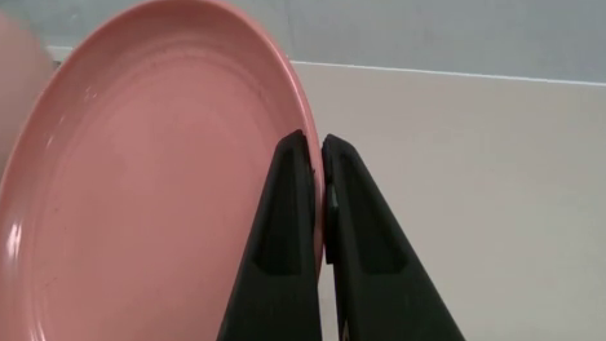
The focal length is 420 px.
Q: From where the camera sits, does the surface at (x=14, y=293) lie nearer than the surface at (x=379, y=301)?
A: No.
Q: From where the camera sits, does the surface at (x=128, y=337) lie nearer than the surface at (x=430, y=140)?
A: Yes.
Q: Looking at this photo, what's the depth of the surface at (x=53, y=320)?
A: The distance between the lens and the surface at (x=53, y=320) is 0.169 m.
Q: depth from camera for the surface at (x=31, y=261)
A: Measured from the camera, the surface at (x=31, y=261) is 0.176 m away.
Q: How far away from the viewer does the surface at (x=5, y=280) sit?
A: Looking through the camera, the surface at (x=5, y=280) is about 0.173 m away.
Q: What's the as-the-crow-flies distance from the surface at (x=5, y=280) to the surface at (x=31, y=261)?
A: The segment joining the surface at (x=5, y=280) and the surface at (x=31, y=261) has a length of 0.012 m.
